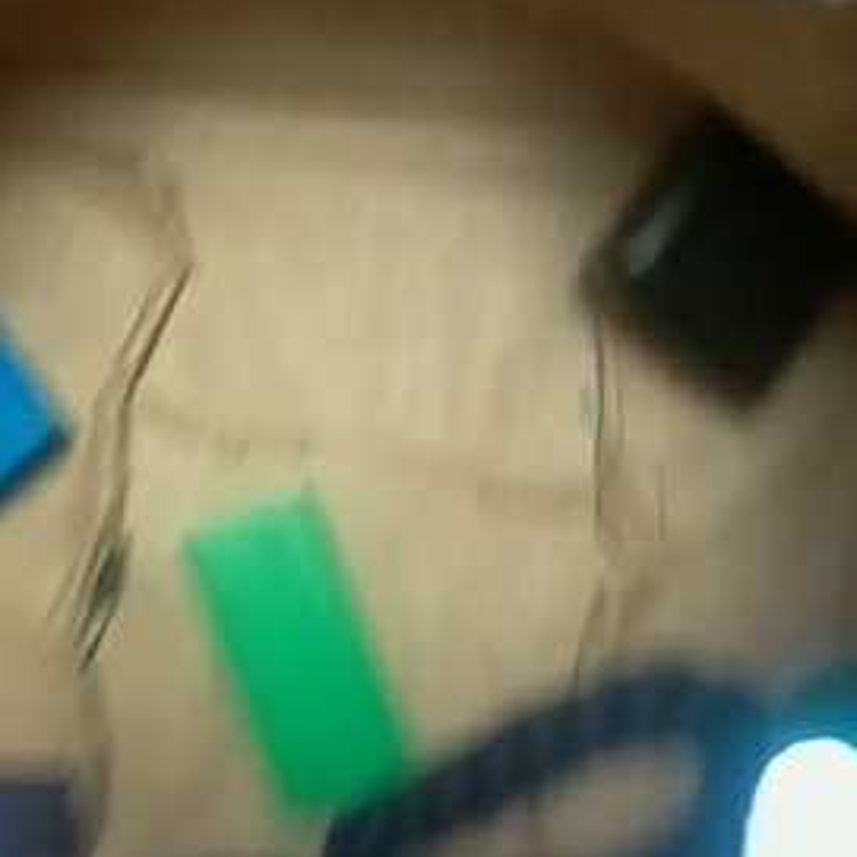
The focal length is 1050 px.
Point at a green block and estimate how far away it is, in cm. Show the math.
Position in the image: (276, 596)
Edges: (246, 514), (351, 806)
Size in the image = √((351 − 246)² + (806 − 514)²) = 310 px
Real size ≈ 6.4 cm
Distance = focal length × real size / size in the image = 1050 × 6.4 / 310 = 21.7 cm
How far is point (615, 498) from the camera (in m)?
0.23
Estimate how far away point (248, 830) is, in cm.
21.8
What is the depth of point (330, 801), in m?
0.21
